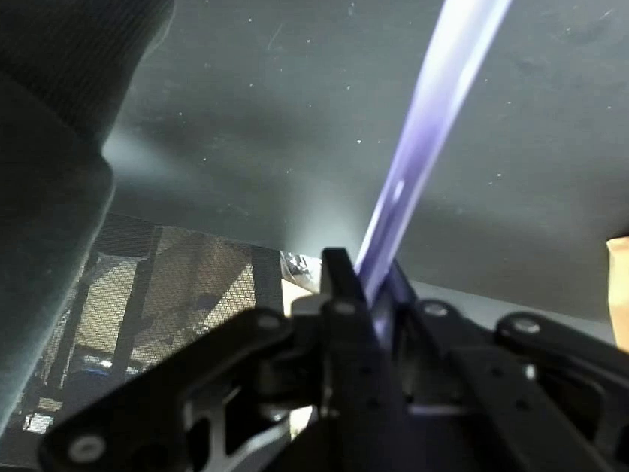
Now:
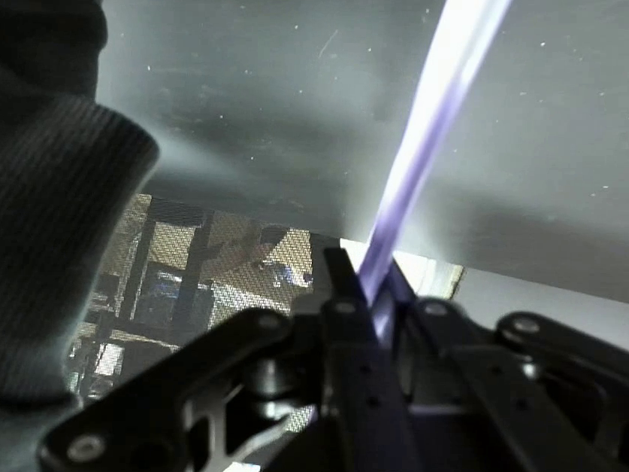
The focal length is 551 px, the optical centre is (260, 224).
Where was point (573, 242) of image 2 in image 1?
[480, 239]
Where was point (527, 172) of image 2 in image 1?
[437, 163]
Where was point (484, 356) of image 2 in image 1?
on the gripper
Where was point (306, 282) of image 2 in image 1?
[249, 301]
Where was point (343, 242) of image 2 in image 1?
[284, 255]
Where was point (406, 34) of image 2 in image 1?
[336, 26]
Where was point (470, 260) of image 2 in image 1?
hidden
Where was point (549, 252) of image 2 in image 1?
[462, 253]
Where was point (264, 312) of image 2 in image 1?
on the gripper
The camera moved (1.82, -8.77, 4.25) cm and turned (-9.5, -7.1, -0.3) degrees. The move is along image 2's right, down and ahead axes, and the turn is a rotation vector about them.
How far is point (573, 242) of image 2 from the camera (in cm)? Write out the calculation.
Same point in image 1: (480, 239)
Lens distortion: small
Without the rotation = (480, 239) rotated by (9.5, 7.1, 0.3) degrees = (567, 147)
Shift in y = 147 - 242 = -95 px
Pixels from centre = 147 - 224 = -77 px
Depth = (focal length * move down - pixels from centre * move ahead) / shift = (551 * (-8.77) - (-77) * 4.25) / (-95) = (-4832.27 - (-327.25)) / (-95) = -4505.02 / (-95) = 47.4 cm
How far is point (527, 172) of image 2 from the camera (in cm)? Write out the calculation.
Same point in image 1: (437, 163)
Lens distortion: small
Without the rotation = (437, 163) rotated by (9.5, 7.1, 0.3) degrees = (524, 63)
Shift in y = 63 - 172 = -109 px
Pixels from centre = 63 - 224 = -161 px
Depth = (focal length * move down - pixels from centre * move ahead) / shift = (551 * (-8.77) - (-161) * 4.25) / (-109) = (-4832.27 - (-684.25)) / (-109) = -4148.02 / (-109) = 38.1 cm
